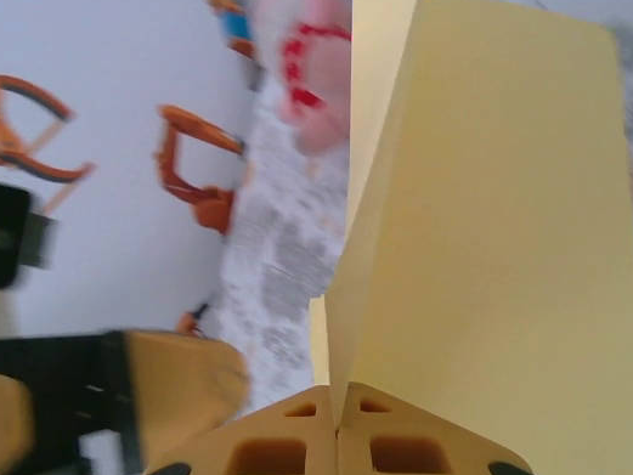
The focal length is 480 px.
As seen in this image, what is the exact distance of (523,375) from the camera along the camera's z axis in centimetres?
16.6

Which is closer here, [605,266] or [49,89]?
[605,266]

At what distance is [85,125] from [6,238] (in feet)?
1.581

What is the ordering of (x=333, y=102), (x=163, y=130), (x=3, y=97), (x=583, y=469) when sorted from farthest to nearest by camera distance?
(x=163, y=130)
(x=3, y=97)
(x=333, y=102)
(x=583, y=469)

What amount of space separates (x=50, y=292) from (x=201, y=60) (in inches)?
14.54

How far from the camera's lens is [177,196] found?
0.683 metres

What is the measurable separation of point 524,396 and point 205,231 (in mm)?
595

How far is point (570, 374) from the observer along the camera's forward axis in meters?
0.169

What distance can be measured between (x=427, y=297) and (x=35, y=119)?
0.595 metres

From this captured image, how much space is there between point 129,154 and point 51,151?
0.297 ft

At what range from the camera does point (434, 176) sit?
177 mm

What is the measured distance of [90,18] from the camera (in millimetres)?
606

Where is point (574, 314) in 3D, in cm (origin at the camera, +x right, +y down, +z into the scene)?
(9.5, 2.8, 17.3)

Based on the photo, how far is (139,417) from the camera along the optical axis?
0.205 m

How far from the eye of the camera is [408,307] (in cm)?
16.7

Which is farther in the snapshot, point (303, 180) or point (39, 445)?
point (303, 180)

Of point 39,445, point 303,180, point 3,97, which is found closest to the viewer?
point 39,445

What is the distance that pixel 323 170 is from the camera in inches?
17.52

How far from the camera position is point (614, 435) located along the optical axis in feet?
0.552

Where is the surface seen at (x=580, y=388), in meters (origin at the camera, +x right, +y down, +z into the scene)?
(0.095, 0.055, 0.169)

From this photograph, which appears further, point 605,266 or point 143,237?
point 143,237

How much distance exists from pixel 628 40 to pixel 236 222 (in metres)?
0.491

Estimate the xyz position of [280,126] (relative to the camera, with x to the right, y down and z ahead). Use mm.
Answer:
(-42, -128, 557)
